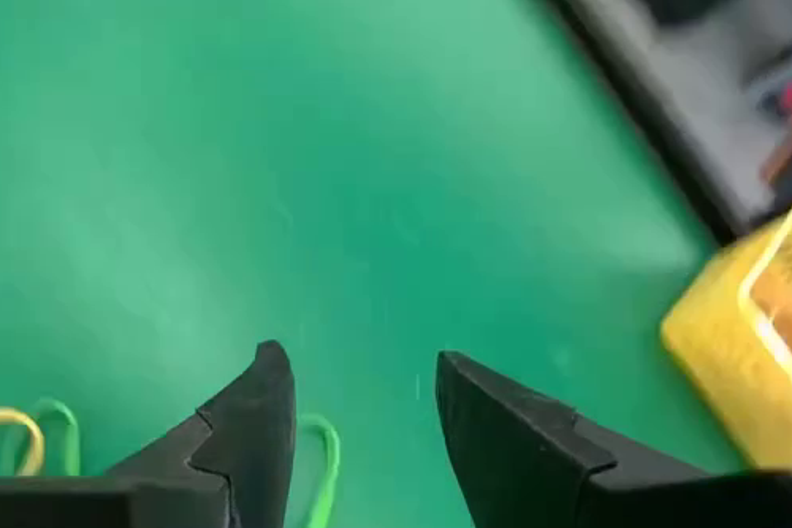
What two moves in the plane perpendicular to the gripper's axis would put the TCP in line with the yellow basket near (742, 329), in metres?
Right: 0.199m and down: 0.057m.
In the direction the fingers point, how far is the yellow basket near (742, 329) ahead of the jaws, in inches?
5.4in.
